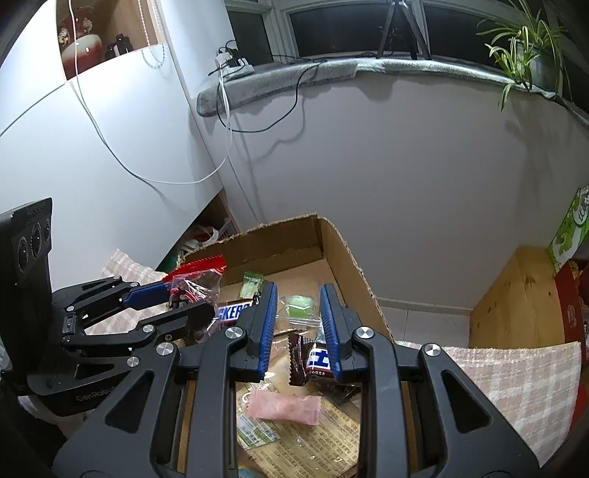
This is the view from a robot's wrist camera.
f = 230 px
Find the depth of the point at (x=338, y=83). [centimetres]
37.9 centimetres
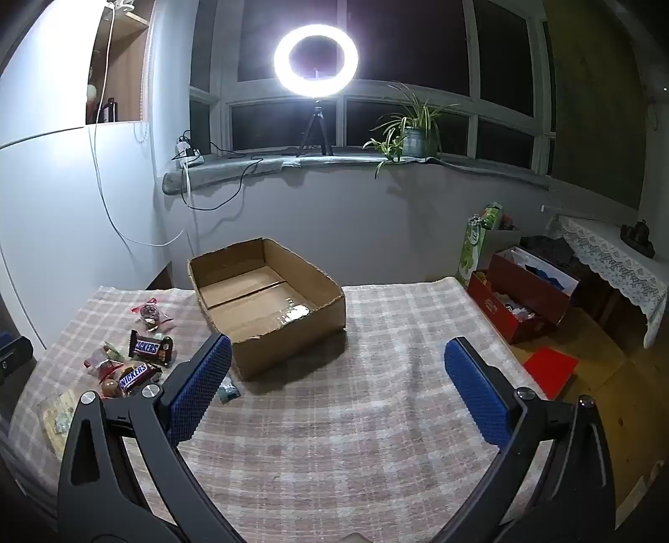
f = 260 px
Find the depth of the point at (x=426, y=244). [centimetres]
89.0 centimetres
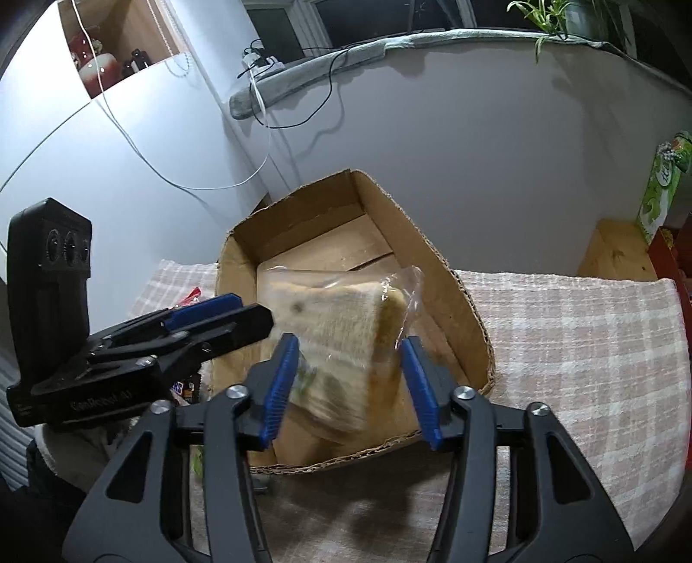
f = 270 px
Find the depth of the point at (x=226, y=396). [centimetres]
7.2 centimetres
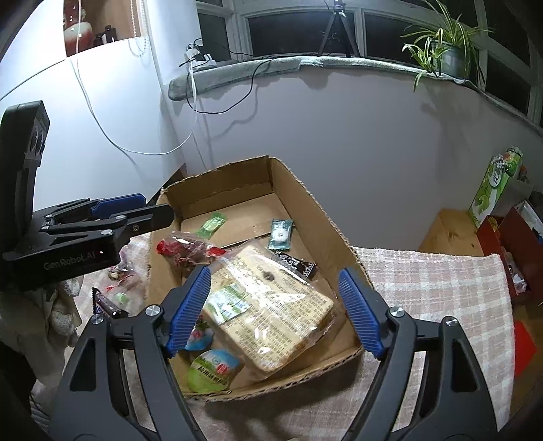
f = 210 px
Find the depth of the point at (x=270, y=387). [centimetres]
9.5 centimetres
